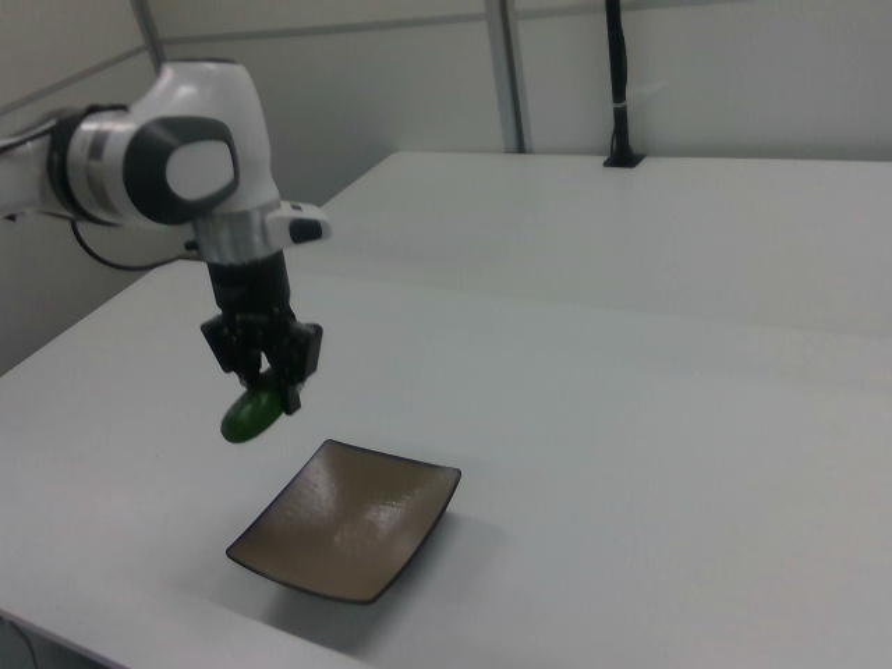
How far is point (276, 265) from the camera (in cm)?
82.8
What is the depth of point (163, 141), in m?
0.68
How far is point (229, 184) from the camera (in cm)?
73.7
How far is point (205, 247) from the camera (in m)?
0.80
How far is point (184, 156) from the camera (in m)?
0.69
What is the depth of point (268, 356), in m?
0.86
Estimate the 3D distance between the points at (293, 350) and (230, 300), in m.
0.09
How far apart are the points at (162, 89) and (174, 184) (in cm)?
9.5
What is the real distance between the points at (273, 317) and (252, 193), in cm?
12.9
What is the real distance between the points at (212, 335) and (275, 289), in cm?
10.6
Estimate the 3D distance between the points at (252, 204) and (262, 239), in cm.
3.4
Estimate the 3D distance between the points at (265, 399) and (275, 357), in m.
0.09
